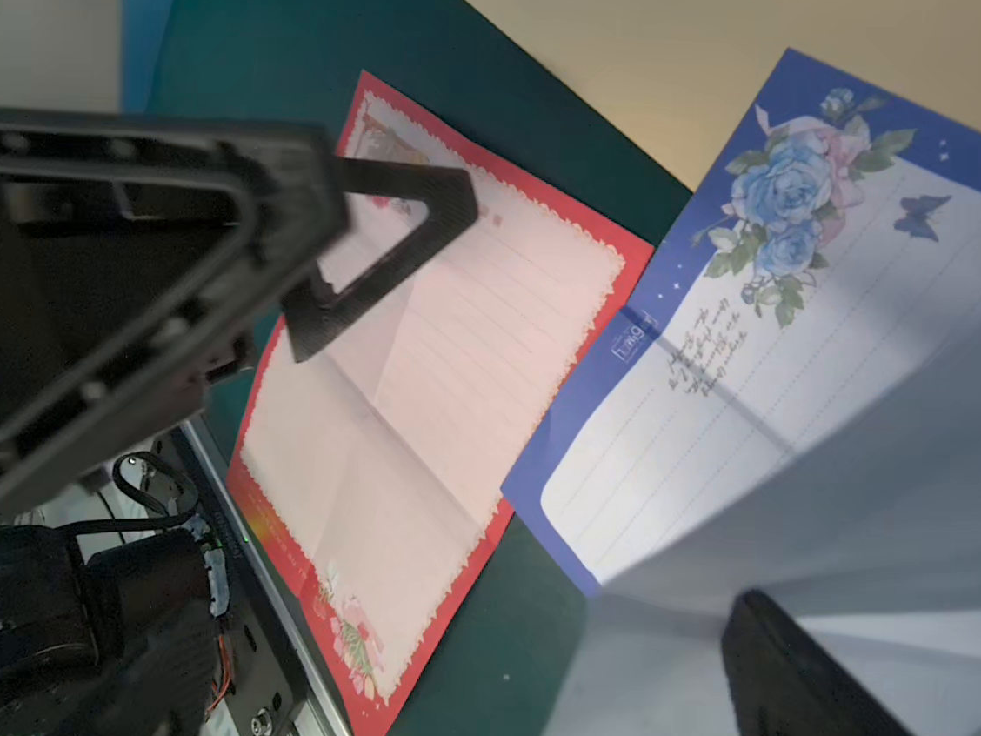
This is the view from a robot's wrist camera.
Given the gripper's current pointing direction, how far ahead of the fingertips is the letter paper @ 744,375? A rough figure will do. 8 cm.
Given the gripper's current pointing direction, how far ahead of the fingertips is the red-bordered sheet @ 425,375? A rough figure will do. 15 cm.
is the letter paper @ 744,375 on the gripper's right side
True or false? True.
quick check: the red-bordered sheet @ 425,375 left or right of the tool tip Left.
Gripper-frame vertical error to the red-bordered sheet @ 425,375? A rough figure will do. Down: 5 cm.
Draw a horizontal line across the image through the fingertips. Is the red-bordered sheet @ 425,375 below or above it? Above.
